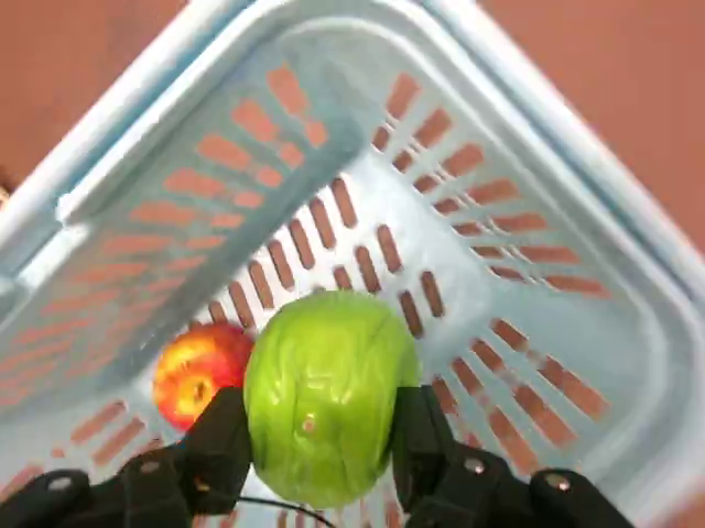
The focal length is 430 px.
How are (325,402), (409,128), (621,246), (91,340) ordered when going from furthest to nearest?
(91,340), (409,128), (621,246), (325,402)

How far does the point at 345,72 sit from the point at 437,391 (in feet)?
0.672

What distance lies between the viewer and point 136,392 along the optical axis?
324 mm

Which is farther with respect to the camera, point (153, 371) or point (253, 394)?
point (153, 371)

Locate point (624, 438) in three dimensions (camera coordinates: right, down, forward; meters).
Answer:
(0.102, 0.065, 0.161)

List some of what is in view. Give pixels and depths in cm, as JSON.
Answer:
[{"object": "light blue basket", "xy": [501, 224], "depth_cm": 21.1}, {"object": "green apple", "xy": [320, 393], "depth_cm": 11.7}, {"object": "red apple", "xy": [195, 371], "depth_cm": 26.8}]

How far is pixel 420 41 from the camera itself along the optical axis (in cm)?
13.9

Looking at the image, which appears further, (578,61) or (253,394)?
(578,61)

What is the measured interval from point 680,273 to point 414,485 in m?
0.112

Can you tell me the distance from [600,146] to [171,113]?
0.138 metres

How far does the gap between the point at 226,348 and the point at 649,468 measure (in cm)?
22.7

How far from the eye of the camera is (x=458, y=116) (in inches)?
6.24

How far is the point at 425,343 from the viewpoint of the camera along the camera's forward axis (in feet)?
1.061

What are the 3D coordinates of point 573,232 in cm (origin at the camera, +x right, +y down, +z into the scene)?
(8.1, -1.3, 15.9)

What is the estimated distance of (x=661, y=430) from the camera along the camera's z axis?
0.153m

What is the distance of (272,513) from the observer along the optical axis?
12.76 inches

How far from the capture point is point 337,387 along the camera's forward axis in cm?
11.7

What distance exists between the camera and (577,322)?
204mm
